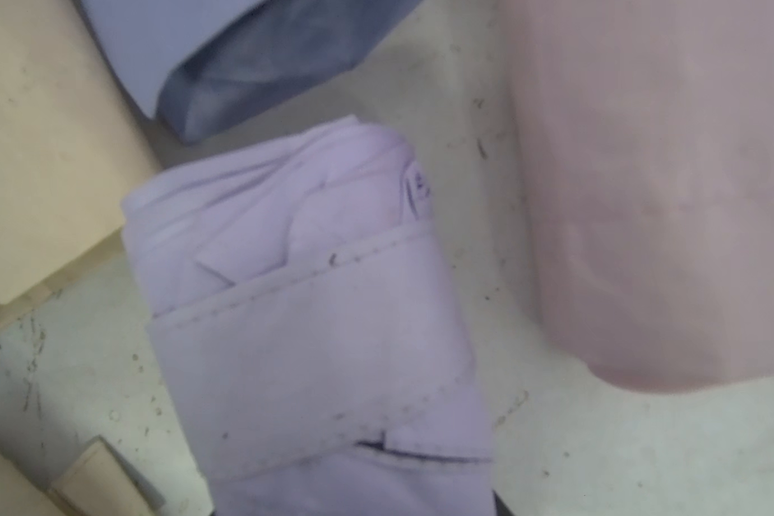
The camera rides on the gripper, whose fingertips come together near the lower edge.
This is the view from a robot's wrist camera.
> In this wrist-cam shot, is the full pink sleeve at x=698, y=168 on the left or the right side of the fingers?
Right.
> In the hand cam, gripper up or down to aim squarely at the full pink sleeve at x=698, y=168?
Up.
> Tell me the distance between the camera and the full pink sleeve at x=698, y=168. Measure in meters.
0.063 metres.
